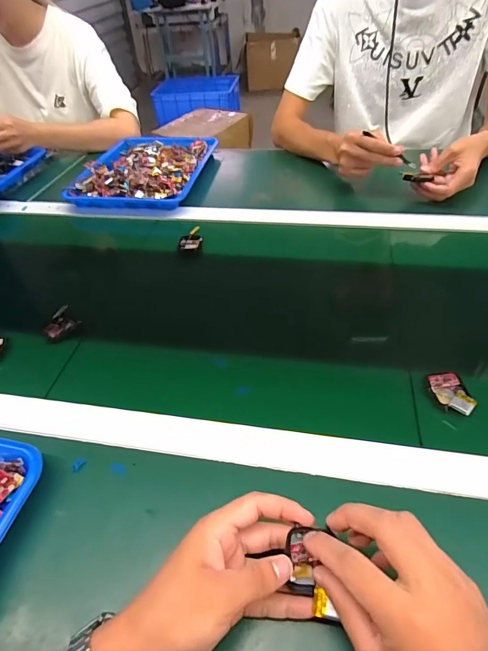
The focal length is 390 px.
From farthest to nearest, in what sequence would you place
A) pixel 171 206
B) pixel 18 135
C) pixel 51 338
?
pixel 18 135, pixel 171 206, pixel 51 338

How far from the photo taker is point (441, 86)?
79.9cm

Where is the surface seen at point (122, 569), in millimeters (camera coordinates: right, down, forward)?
(-101, 203, 326)

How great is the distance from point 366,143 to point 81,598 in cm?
71.5

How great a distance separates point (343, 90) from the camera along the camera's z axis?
2.827 ft

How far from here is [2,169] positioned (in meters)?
0.814

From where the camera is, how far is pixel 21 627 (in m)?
0.295

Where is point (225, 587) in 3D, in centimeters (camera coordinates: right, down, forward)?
(-1.2, 16.5, 24.6)

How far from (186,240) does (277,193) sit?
283 millimetres

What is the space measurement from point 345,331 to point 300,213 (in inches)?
16.89

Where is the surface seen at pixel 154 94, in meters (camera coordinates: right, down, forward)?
(-0.546, -1.404, 2.372)

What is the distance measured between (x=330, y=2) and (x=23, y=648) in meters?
1.063

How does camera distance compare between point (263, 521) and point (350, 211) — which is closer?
point (263, 521)

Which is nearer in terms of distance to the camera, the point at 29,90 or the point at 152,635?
the point at 152,635

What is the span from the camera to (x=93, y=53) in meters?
0.901

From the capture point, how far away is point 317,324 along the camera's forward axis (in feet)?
3.421

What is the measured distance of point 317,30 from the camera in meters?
0.811

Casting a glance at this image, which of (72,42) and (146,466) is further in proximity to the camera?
(72,42)

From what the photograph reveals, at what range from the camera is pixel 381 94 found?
0.820m

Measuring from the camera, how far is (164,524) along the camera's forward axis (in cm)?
34.8

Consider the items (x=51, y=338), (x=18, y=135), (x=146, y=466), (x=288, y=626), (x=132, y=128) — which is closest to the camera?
(x=288, y=626)

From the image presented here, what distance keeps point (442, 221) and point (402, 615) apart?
2.113 ft

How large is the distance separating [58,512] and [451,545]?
13.38 inches
